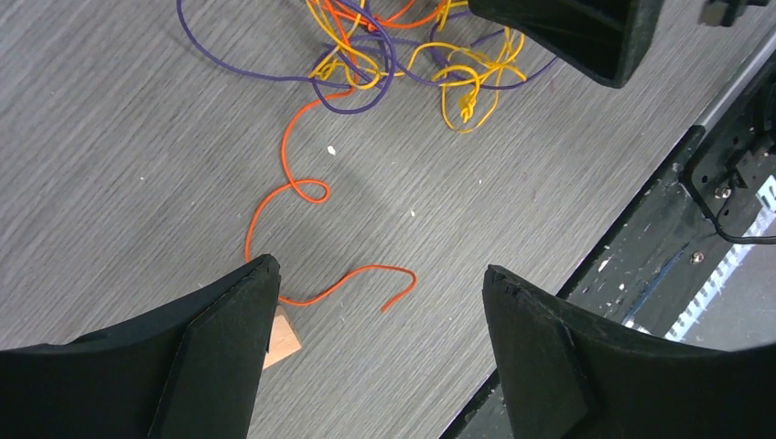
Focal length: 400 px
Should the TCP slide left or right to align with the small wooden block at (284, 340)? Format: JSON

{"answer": "left"}

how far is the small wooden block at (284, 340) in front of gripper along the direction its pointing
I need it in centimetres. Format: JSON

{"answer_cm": 0.8}

